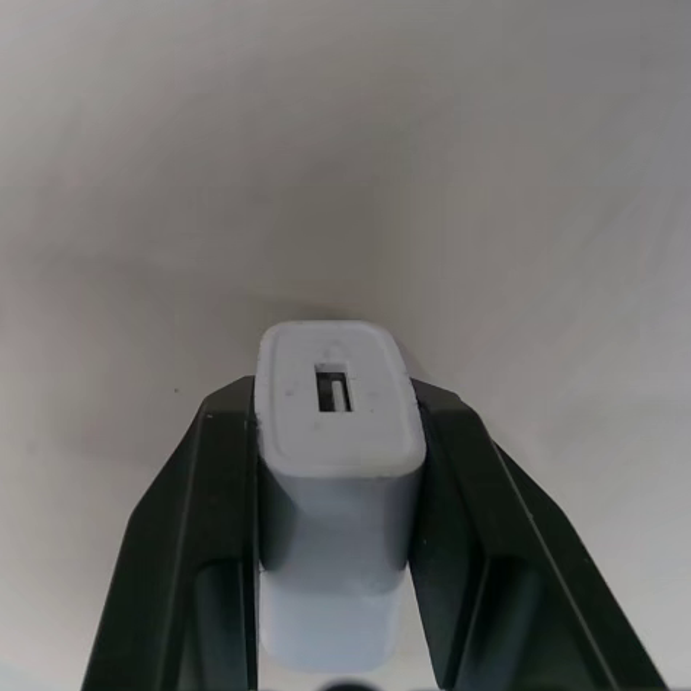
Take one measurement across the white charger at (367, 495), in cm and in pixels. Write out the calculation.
Real size ≈ 1.8 cm
Opposite edges: (275, 500), (417, 493)
Apparent size = √((417 − 275)² + (500 − 493)²) = 142 px
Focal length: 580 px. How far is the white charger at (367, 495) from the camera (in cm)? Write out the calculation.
Depth = focal length × real size ÷ apparent size = 580 × 1.8 ÷ 142 = 7.4 cm
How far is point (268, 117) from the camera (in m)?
0.087
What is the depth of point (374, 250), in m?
0.095
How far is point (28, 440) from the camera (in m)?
0.132
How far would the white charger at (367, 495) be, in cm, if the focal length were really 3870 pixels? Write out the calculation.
Depth = focal length × real size ÷ apparent size = 3870 × 1.8 ÷ 142 = 49.1 cm
